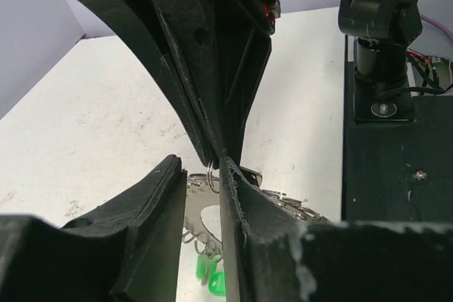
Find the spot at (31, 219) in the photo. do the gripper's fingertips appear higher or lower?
higher

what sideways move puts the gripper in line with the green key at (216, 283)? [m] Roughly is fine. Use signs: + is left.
-0.01

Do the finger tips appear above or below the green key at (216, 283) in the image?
above

